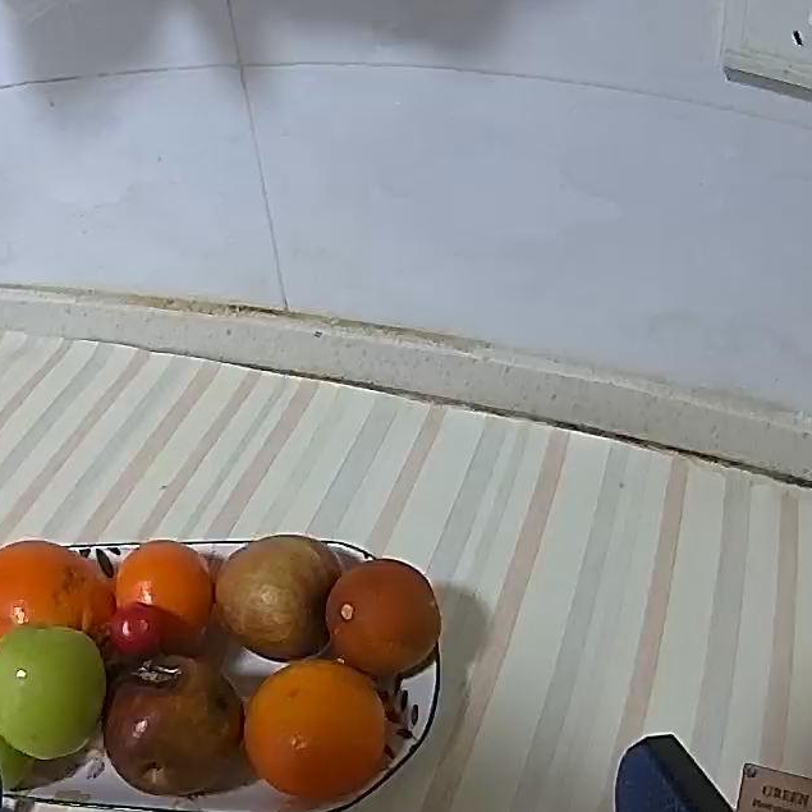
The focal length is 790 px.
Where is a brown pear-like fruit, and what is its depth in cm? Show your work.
Position in the image: (276, 596)
Edge pixels: (262, 656), (289, 534)
Span in the image = sqrt((289 - 262)^2 + (656 - 534)^2) = 125 px
Actual span ≈ 6.1 cm
Depth = focal length * actual span / span in the image = 790 * 6.1 / 125 = 38.6 cm
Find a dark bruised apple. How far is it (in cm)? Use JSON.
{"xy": [174, 724], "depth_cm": 33.0}
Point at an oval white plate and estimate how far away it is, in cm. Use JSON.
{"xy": [421, 721], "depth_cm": 36.0}
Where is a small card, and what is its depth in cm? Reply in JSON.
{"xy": [801, 804], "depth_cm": 32.1}
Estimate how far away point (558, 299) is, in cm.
45.0
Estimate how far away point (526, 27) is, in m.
0.328
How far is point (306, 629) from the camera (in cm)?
37.3
